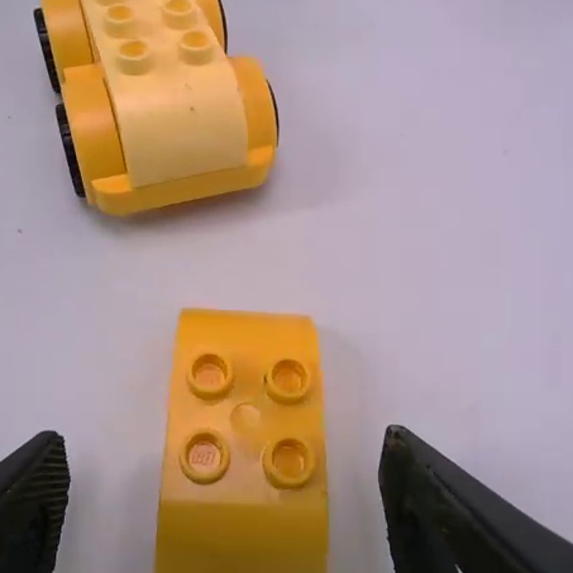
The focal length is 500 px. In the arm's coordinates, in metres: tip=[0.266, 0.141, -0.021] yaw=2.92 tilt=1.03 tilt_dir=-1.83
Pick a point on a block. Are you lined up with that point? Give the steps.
Block: at (244, 409)
Going straight down, the gripper lands at: (222, 457)
Offset right in the image ≈ 0.004 m
Offset up in the image ≈ 0.008 m
Image right, in the arm's axes = (cos(yaw), sin(yaw)) = (cos(2.92), sin(2.92)) = (-0.976, 0.220)
Image up, in the arm's axes = (-sin(yaw), cos(yaw)) = (-0.220, -0.976)
Move = offset right × image right + offset up × image up = 0.004 × (-0.976, 0.220) + 0.008 × (-0.220, -0.976) = (-0.006, -0.007) m
Target = tip + move = (0.266, 0.141) + (-0.006, -0.007) = (0.260, 0.134) m
Length of the move = √((-0.006)² + (-0.007)²) = 0.009 m
Lined up (within 0.02 m)? 0.009 < 0.02, so yes
